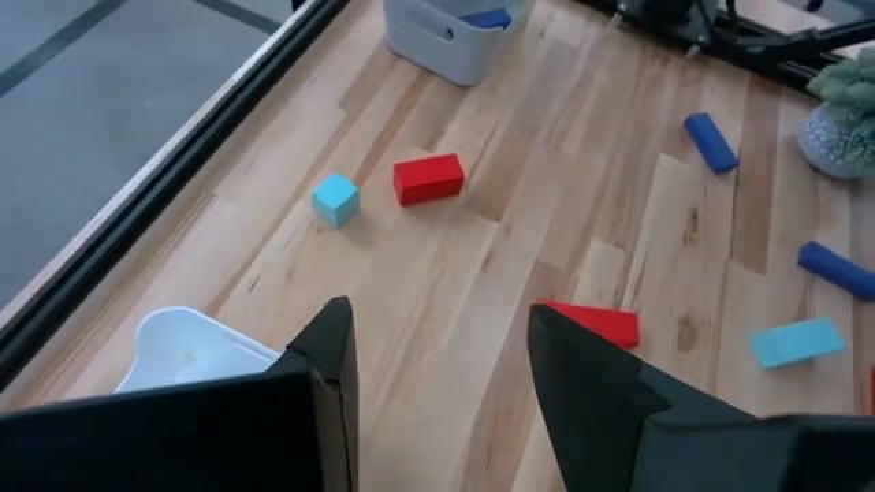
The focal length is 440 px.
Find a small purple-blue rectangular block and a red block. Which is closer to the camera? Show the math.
Small purple-blue rectangular block: at (715, 151), depth ~ 48.7 cm
Red block: at (429, 178), depth ~ 40.3 cm
Compare the depths: 40.3 < 48.7
Closer: red block
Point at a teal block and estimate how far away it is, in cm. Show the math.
Pixel: (335, 193)
Edge pixels: (320, 216), (353, 183)
Apparent size = sqrt((353 - 320)**2 + (216 - 183)**2) = 47 px
Physical size ~ 4.2 cm
Depth = focal length * physical size / apparent size = 440 * 4.2 / 47 = 39.3 cm
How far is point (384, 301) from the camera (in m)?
0.375
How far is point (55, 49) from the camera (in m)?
1.527
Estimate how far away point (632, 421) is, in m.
0.062
